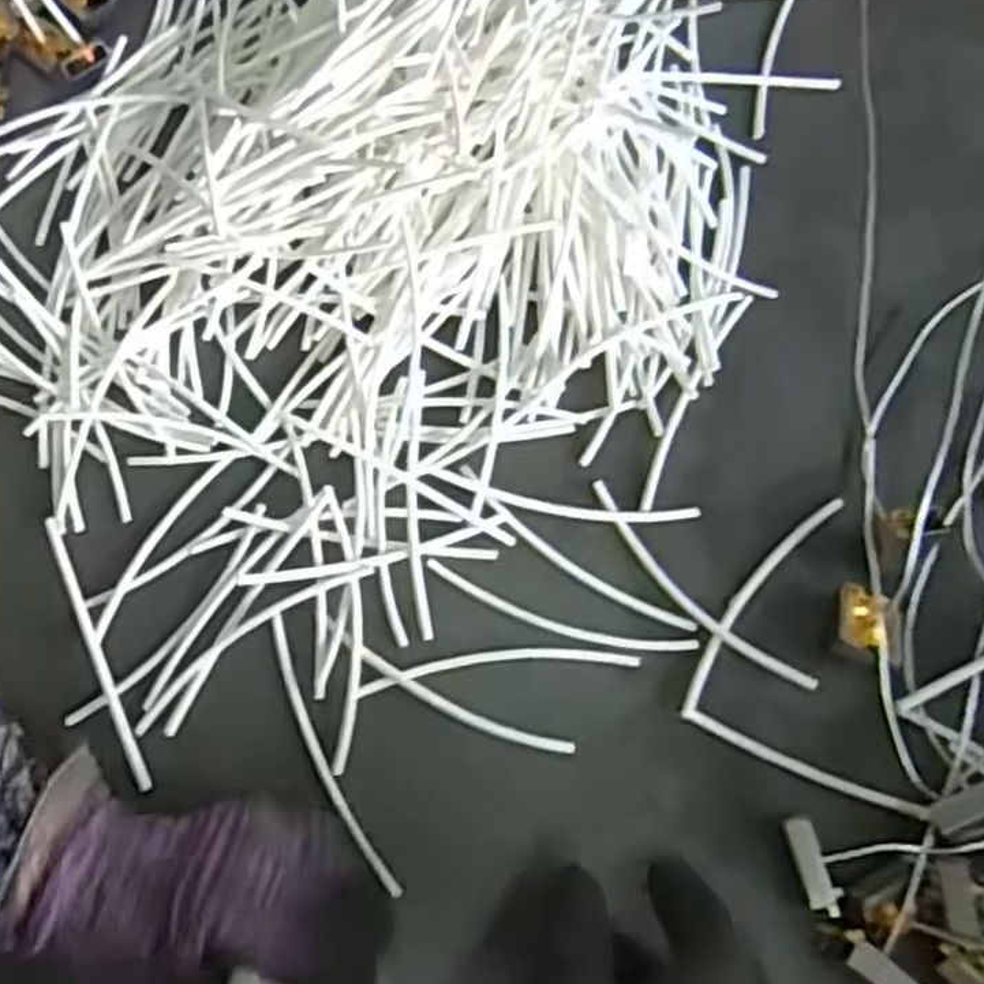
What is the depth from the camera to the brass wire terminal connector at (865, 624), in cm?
43.7
